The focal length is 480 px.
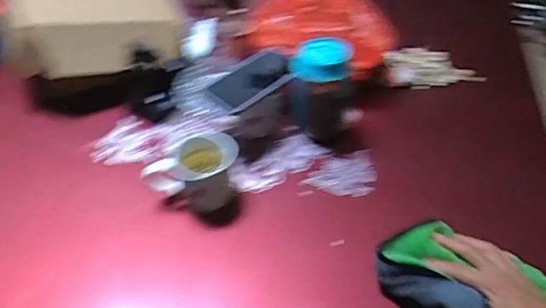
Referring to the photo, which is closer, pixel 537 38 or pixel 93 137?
pixel 93 137

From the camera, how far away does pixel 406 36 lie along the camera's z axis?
121.5cm

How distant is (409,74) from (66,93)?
22.95 inches

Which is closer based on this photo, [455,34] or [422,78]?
[422,78]

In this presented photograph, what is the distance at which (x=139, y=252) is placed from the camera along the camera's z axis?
2.140 ft

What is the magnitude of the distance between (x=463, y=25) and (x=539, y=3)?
4.445 feet

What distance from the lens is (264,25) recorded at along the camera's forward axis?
32.21 inches

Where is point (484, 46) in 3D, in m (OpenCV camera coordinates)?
(0.555, -0.282, 1.269)

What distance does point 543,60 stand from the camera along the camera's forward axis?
2.153 metres

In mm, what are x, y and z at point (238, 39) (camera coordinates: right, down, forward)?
(-60, -199, 847)

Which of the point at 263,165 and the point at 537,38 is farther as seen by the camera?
the point at 537,38

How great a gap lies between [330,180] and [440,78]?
313 mm

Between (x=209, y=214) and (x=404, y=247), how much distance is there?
264 mm

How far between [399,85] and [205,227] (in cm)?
42.2

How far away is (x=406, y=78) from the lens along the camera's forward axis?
0.851 m

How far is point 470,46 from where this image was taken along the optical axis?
4.117 ft

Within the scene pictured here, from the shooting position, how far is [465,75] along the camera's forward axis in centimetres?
84.8

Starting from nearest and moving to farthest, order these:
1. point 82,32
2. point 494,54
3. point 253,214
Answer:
point 253,214 → point 82,32 → point 494,54

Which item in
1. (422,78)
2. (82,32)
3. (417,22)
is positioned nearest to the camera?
(82,32)

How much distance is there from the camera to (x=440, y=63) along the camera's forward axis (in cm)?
87.5

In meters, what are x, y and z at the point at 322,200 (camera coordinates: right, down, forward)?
(0.071, 0.066, 0.684)

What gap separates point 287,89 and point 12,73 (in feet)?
1.397

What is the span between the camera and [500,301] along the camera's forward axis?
20.35 inches
